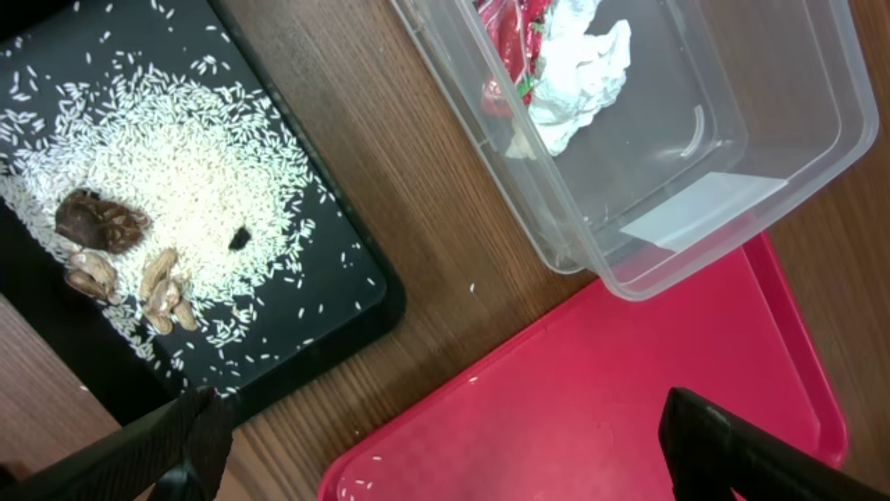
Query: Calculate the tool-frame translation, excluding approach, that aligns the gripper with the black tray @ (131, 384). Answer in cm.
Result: Left 20.7cm and down 13.6cm
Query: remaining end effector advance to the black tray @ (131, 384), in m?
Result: ~0.154m
